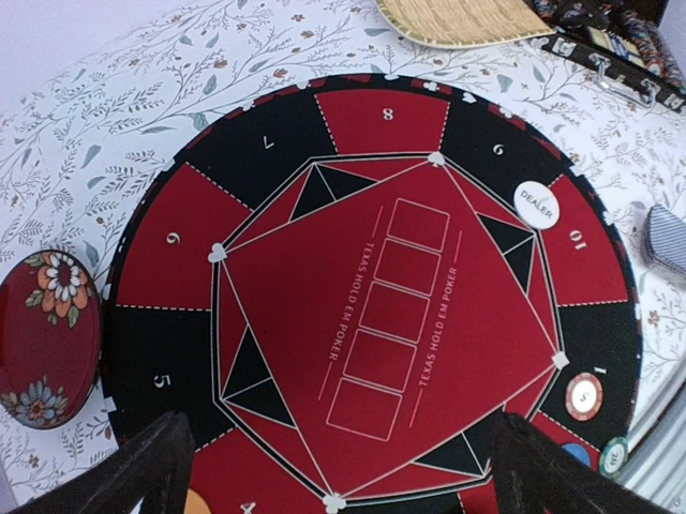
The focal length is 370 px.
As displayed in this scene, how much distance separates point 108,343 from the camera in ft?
0.821

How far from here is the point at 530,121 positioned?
13.13 inches

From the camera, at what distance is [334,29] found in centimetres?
37.6

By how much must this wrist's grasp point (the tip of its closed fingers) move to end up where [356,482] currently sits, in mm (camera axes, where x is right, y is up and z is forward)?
(11, -109, 127)

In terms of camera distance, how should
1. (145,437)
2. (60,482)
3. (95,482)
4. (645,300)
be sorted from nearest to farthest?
(95,482)
(145,437)
(60,482)
(645,300)

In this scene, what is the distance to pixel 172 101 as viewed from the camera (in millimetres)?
337

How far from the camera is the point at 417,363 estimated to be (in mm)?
250

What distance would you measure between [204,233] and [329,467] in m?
0.203

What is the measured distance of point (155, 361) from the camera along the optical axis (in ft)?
0.811

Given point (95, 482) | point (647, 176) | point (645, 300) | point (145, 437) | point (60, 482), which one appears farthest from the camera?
point (647, 176)

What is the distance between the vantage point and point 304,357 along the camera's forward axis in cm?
25.2

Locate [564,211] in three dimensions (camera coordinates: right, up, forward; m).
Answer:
(0.208, 0.038, 0.295)

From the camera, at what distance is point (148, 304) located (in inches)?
10.32

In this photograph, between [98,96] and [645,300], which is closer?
[645,300]

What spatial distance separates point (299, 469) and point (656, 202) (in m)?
0.448

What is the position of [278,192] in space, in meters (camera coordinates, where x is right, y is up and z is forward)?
(-0.051, 0.049, 0.296)

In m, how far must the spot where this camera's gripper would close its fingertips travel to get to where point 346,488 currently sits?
0.169

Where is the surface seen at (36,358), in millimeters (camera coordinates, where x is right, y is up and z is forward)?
(-268, -94, 237)

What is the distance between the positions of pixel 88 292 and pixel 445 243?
295mm

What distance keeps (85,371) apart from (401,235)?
0.919 ft

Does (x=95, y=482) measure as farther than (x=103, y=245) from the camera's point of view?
No

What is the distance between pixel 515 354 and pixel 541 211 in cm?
13.2

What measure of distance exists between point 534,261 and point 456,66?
0.231 metres

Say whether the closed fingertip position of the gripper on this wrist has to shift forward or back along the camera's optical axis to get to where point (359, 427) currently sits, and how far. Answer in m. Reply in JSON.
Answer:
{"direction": "forward", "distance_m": 0.141}

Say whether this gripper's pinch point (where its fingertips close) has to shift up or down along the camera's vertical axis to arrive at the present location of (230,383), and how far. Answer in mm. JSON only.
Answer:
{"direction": "down", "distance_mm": 43}

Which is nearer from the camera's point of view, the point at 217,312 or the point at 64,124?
the point at 217,312

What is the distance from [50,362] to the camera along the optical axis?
0.237 meters
